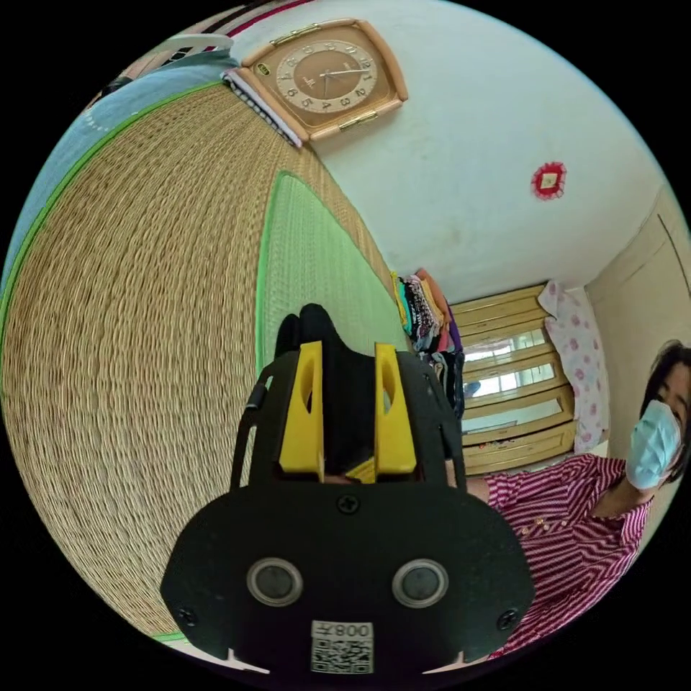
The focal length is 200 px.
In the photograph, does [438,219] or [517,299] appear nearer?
[438,219]

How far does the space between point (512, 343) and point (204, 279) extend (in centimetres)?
229.6

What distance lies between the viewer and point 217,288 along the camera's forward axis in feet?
0.581

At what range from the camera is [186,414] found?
0.128m

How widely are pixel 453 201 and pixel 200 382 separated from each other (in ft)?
3.608

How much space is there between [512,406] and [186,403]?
2.321 meters

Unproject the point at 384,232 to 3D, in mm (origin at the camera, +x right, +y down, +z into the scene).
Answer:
(183, -605, 906)

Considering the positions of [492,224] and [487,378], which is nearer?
[492,224]

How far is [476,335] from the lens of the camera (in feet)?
5.805

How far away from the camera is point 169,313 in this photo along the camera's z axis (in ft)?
0.421

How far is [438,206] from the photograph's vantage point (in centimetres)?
73.8

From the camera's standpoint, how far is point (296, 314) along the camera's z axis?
0.291m

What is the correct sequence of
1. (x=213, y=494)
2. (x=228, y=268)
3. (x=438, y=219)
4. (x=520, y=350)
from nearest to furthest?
(x=213, y=494) → (x=228, y=268) → (x=438, y=219) → (x=520, y=350)

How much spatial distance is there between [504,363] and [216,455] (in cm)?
223.7

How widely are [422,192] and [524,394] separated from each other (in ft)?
6.546

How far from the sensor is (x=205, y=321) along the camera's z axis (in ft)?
0.529

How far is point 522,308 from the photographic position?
157.7 centimetres

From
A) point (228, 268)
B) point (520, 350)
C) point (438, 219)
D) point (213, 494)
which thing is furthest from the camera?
point (520, 350)

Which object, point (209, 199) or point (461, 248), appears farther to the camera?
point (461, 248)

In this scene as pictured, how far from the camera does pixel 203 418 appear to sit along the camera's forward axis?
140 millimetres

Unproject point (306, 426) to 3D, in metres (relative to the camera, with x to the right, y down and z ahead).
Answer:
(-0.016, 0.029, 0.074)

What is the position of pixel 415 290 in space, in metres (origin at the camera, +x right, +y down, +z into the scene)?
(0.422, -0.384, 1.180)

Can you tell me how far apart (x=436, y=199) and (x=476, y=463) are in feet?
7.344
